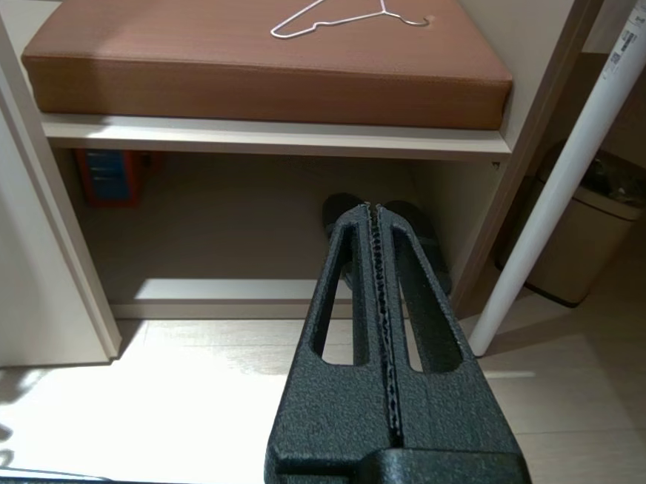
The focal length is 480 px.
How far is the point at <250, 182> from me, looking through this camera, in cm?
Roughly 116.6 cm.

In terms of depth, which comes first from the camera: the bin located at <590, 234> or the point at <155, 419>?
That's the point at <155, 419>.

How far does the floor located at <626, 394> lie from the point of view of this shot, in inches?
The depth is 36.3 in.

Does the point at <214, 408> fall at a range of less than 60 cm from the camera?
no

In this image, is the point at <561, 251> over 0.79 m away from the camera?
yes

